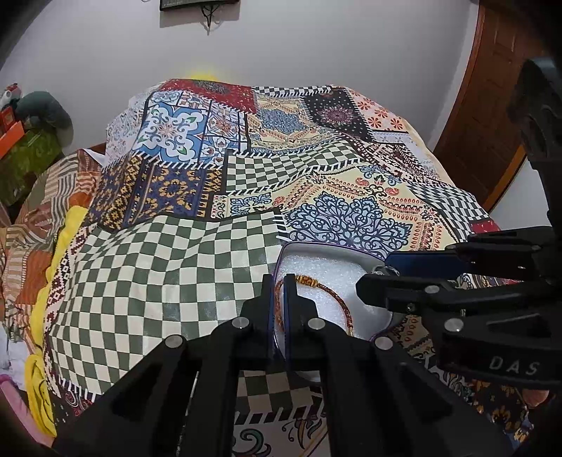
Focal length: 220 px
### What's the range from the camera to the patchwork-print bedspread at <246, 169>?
32.5 centimetres or so.

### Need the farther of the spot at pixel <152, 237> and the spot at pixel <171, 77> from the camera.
The spot at pixel <171, 77>, I'd say.

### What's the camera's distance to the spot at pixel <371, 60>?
Its depth is about 101.5 centimetres.

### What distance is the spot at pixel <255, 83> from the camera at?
I'd estimate 103.6 centimetres.

